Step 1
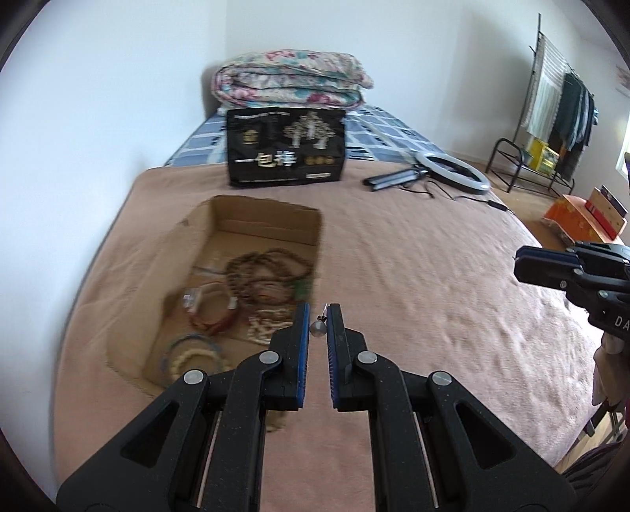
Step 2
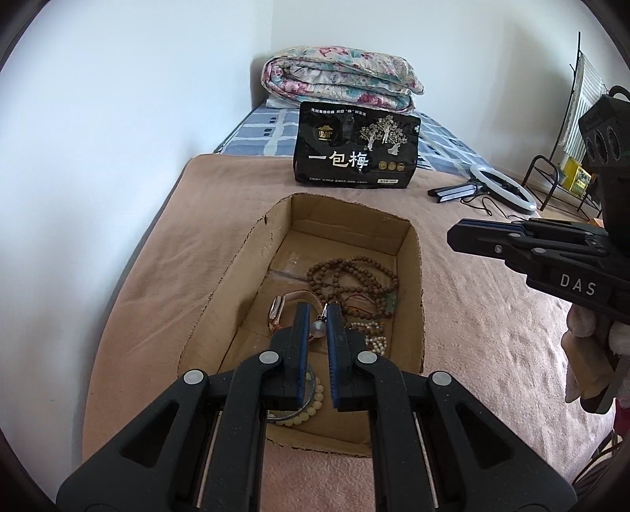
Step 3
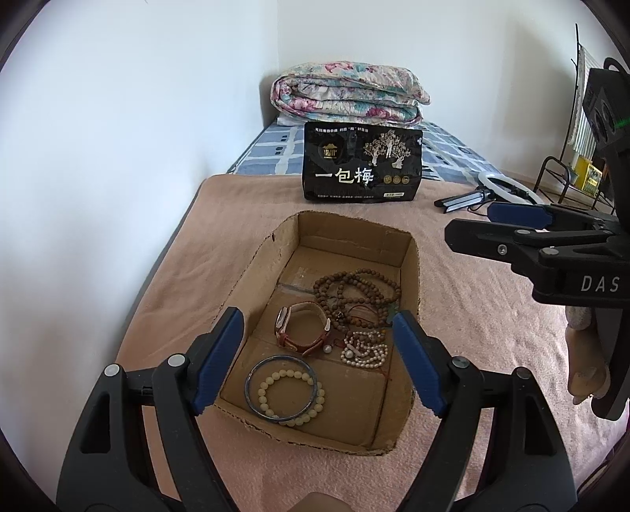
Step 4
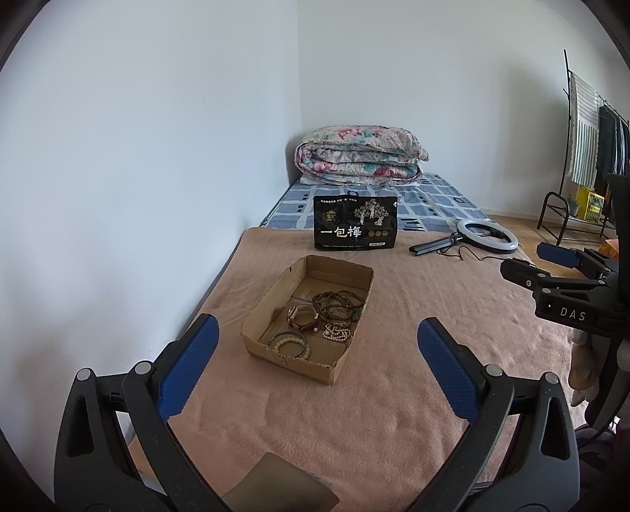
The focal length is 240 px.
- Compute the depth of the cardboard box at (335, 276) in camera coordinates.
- 542 mm
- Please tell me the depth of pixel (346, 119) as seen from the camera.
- 1522 mm
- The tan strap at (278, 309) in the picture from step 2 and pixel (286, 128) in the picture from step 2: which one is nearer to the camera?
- the tan strap at (278, 309) in the picture from step 2
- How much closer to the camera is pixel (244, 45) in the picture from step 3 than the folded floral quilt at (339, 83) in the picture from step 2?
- 287 mm
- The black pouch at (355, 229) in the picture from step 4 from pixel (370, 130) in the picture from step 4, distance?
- 798 mm
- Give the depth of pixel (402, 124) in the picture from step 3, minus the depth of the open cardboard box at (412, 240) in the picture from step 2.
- 734 mm
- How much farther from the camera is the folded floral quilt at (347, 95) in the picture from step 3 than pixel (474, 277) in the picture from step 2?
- 611 mm
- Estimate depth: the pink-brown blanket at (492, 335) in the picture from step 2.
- 236 mm
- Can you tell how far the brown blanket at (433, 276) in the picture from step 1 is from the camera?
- 321 mm
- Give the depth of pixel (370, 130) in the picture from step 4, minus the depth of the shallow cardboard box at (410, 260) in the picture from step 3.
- 890 mm
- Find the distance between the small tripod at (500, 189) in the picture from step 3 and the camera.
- 495 mm
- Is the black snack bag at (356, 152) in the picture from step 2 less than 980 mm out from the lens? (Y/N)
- Y
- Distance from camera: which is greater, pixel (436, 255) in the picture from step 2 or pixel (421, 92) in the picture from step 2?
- pixel (421, 92) in the picture from step 2
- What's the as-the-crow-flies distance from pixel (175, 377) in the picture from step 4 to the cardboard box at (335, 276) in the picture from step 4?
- 480 mm
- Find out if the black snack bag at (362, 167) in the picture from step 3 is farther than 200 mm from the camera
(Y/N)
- Y
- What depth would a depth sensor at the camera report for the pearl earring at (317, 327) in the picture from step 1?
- 133 mm
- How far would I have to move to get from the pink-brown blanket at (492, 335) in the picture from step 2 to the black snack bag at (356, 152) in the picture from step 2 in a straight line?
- 362 mm
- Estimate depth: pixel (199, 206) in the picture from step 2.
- 365 mm
